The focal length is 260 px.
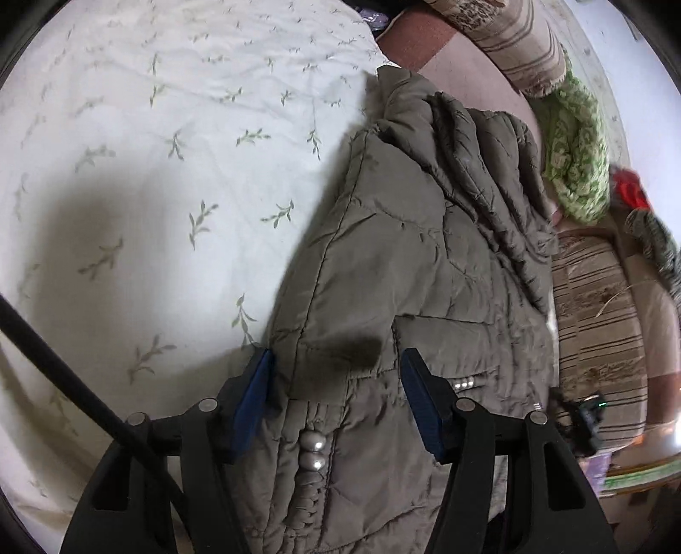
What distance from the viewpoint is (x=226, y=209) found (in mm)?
121

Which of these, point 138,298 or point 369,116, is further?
point 369,116

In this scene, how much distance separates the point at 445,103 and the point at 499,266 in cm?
20.3

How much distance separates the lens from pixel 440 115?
0.215 metres

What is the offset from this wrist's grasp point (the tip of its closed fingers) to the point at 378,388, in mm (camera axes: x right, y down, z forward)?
(21, 20, 0)

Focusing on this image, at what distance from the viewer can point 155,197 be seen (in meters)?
0.098

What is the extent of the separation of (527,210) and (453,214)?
0.549 ft

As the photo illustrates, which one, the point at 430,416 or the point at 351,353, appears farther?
the point at 351,353

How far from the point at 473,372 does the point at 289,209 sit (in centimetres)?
18.9

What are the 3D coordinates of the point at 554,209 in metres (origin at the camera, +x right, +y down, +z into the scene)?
(0.701, -0.245, 0.613)

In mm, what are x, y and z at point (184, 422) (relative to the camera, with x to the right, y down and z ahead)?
(-47, 41, 61)

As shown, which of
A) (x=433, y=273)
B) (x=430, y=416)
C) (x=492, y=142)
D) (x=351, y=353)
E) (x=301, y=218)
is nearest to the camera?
(x=430, y=416)

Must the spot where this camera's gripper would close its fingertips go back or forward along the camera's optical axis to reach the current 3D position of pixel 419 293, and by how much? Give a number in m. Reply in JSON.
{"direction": "forward", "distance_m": 0.037}

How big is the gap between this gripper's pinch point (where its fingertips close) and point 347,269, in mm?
44

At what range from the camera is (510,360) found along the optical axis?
23.9 cm

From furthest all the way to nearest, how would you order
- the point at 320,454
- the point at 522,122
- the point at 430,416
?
the point at 522,122 > the point at 320,454 > the point at 430,416

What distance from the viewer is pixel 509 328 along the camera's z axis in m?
0.258

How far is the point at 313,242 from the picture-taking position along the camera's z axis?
142 mm

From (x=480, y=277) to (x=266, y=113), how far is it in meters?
0.237

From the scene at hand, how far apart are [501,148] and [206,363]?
0.343m

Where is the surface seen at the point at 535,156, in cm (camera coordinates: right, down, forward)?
(28.2, -18.5, 26.3)

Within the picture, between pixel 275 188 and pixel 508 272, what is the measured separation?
1.045 feet

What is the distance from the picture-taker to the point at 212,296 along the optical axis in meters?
0.108

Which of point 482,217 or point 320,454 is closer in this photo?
point 320,454

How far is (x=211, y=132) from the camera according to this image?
0.123m

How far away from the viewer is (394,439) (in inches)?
5.02

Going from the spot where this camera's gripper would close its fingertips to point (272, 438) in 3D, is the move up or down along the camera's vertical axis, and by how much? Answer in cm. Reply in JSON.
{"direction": "down", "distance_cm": 3.3}
